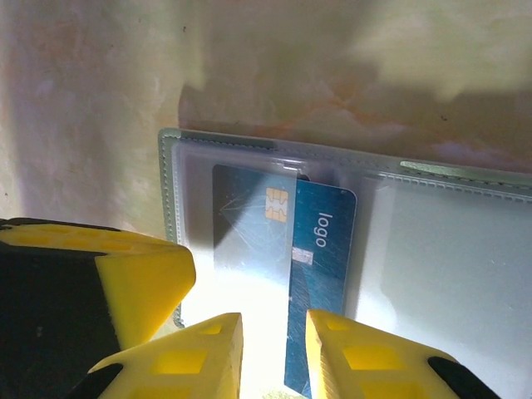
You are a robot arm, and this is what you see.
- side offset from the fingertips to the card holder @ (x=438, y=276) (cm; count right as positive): 5
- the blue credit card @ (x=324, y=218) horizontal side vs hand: right
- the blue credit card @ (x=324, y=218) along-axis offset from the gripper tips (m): 0.02
